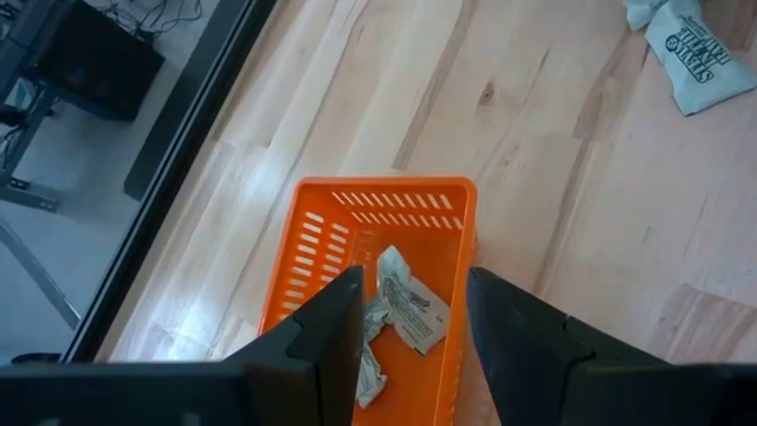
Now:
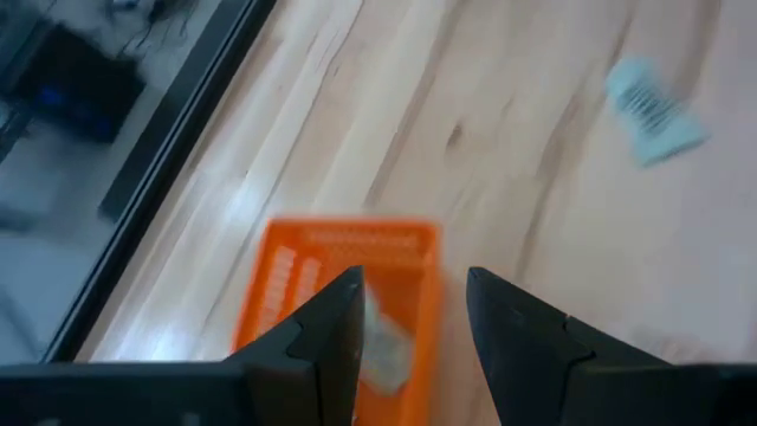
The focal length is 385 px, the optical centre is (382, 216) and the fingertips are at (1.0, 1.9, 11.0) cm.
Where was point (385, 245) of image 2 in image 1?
[416, 206]
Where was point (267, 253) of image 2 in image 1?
[296, 219]
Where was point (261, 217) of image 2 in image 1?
[284, 189]
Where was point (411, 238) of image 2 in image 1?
[443, 198]
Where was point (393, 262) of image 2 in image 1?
[424, 223]
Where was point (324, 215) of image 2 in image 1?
[353, 177]
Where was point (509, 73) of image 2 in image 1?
[544, 26]
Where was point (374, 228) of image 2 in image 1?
[404, 189]
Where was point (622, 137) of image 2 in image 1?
[664, 87]
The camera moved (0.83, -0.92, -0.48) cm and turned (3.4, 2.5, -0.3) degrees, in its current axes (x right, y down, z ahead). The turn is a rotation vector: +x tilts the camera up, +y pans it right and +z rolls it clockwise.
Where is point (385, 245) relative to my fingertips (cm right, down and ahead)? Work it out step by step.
Same point in image 1: (416, 206)
Lens distortion: small
Without the rotation = (416, 206) rotated by (-3.4, -2.5, 0.3) degrees = (399, 229)
Parallax in y = 229 - 245 = -16 px
Pixels from centre = 229 - 216 = 13 px
Depth = (focal length · move down - pixels from centre · move ahead) / parallax = (385 · (-0.92) - 13 · (-0.48)) / (-16) = (-354.2 - (-6.24)) / (-16) = -347.96 / (-16) = 21.7 cm
Right of the camera = (x - centre x) · depth / focal length = (385 - 382) · 21.7 / 385 = 0.2 cm
Down from the camera = (y - centre y) · depth / focal length = (245 - 216) · 21.7 / 385 = 1.6 cm
Offset = (right, down, depth) - fingertips = (0.2, 1.6, 21.7) - (1.0, 1.9, 11.0) = (-0.8, -0.3, 10.7) cm
Between the fingers? no
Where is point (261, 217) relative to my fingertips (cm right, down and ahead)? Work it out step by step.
Same point in image 1: (284, 189)
Lens distortion: small
Without the rotation = (284, 189) rotated by (-3.4, -2.5, 0.3) degrees = (266, 211)
Parallax in y = 211 - 217 = -6 px, too small to triangulate
Estimated depth ≈ 31.9 cm
Right of the camera = (x - centre x) · depth / focal length = (261 - 382) · 31.9 / 385 = -10.0 cm
Down from the camera = (y - centre y) · depth / focal length = (217 - 216) · 31.9 / 385 = 0.1 cm
Offset = (right, down, depth) - fingertips = (-10.0, 0.1, 31.9) - (1.0, 1.9, 11.0) = (-11.0, -1.8, 20.9) cm
Between the fingers? no
